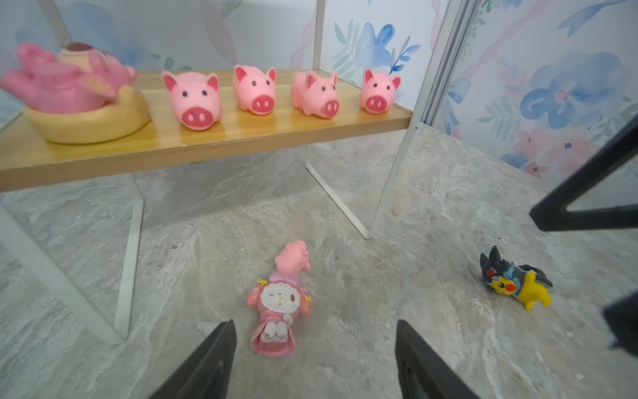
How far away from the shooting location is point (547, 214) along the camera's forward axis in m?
0.137

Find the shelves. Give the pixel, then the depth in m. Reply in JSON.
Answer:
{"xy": [242, 145], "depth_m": 0.151}

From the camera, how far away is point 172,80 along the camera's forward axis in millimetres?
137

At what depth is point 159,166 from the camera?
134mm

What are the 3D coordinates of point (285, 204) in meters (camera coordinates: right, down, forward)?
(-0.046, 0.002, 0.353)

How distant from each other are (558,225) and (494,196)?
34.4cm

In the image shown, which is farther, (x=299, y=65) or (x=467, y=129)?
(x=467, y=129)

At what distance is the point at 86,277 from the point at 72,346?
2.81 inches

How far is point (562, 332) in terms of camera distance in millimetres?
235

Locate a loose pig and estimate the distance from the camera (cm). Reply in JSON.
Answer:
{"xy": [292, 258], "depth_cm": 24.6}

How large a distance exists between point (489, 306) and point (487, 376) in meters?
0.077

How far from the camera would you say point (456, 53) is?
2.066 feet

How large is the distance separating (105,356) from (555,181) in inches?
32.60

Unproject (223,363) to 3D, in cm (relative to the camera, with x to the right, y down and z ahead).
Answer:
(-3.3, 5.5, 8.1)

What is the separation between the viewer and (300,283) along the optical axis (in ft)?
0.830

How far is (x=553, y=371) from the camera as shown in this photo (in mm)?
207

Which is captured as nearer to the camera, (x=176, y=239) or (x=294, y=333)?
(x=294, y=333)

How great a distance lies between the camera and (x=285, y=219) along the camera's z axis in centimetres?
32.8

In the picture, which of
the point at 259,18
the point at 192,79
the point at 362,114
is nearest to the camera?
the point at 192,79
